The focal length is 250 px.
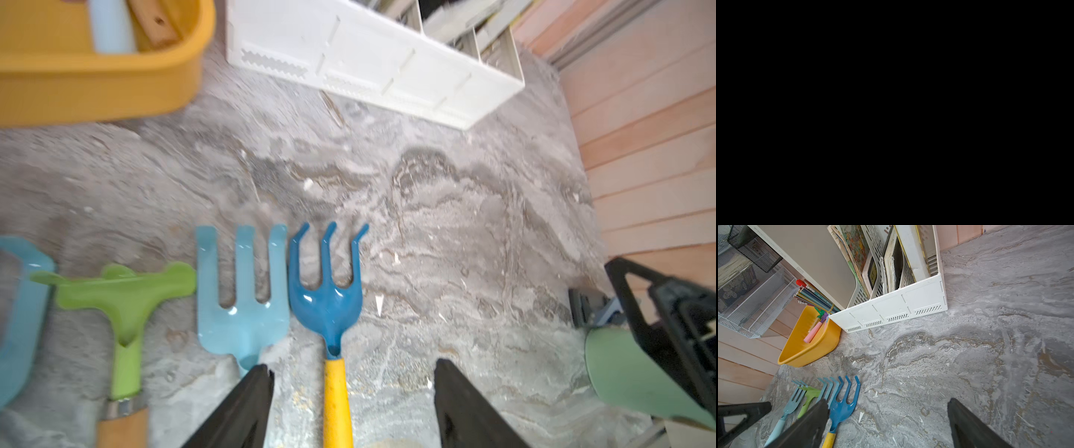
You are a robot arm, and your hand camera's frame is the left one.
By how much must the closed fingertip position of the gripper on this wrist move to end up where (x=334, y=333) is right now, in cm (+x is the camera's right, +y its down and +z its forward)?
(-1.5, 3.2, 11.9)

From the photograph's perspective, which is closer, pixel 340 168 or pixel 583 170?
pixel 340 168

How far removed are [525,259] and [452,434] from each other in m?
0.370

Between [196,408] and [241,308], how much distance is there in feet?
0.213

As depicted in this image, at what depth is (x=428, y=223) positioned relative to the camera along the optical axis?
0.300 meters

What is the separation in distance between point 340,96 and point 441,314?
10.02 inches

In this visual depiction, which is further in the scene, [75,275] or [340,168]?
[340,168]

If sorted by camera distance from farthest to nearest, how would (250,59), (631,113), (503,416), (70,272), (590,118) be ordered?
1. (590,118)
2. (631,113)
3. (503,416)
4. (250,59)
5. (70,272)

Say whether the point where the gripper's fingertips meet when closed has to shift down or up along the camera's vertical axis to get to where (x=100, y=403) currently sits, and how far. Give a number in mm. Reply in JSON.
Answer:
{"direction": "down", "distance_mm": 48}

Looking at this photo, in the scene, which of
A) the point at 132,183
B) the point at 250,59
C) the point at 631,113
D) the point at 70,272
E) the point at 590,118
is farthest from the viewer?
the point at 590,118

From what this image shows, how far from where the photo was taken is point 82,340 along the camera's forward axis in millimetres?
154

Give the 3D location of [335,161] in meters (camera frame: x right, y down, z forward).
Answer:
(-0.017, -0.065, 0.261)

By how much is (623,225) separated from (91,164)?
0.804m

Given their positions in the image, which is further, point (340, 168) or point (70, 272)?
point (340, 168)

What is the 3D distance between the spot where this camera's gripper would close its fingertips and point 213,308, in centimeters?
13.4

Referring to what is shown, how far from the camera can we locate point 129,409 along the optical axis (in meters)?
0.148

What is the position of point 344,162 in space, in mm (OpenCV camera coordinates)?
(-8, -65, 265)

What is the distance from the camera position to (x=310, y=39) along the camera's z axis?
21.2cm

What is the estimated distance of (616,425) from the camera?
1.251ft

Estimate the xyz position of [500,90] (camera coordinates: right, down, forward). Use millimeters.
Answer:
(176, -155, 299)

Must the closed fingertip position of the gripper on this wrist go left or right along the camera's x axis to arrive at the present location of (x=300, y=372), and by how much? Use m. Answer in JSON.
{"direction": "left", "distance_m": 0.042}

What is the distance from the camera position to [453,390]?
7.5 cm

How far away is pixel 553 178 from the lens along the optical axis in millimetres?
462

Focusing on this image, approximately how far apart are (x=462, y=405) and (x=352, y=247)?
181mm

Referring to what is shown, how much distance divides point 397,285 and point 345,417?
11.9cm

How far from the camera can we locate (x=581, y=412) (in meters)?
0.350

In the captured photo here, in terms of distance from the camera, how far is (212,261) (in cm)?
19.1
